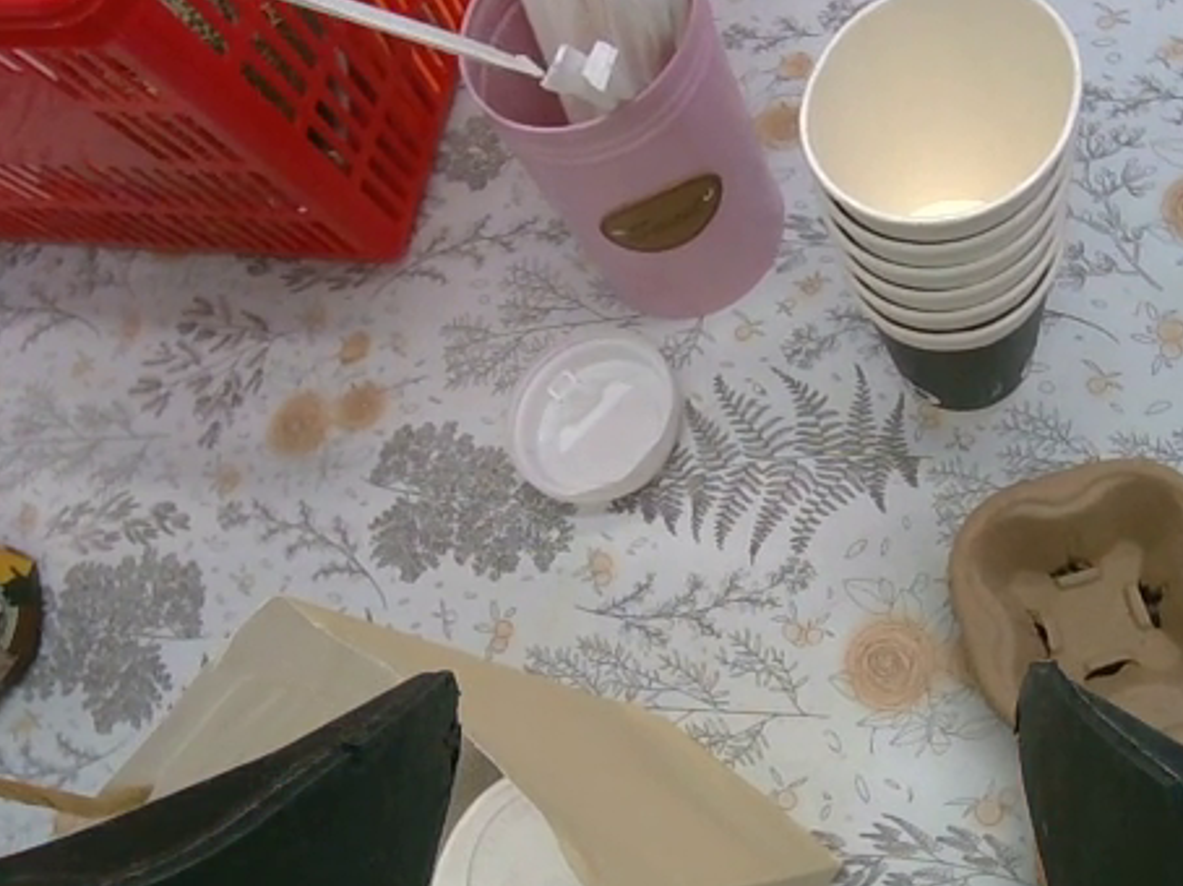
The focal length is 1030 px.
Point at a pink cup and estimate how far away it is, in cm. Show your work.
Position in the image: (668, 191)
Opposite edges: (551, 200), (751, 125)
Apparent span = sqrt((751 - 551)^2 + (200 - 125)^2) = 214 px
True span ≈ 9.4 cm
Distance = focal length * true span / apparent span = 1030 * 9.4 / 214 = 45.2 cm
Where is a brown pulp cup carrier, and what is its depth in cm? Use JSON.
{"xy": [1100, 569], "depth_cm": 42.9}
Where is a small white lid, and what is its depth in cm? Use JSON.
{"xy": [598, 405], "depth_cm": 52.8}
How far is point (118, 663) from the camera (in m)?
0.577
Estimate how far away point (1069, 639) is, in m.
0.425
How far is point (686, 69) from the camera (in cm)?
39.8
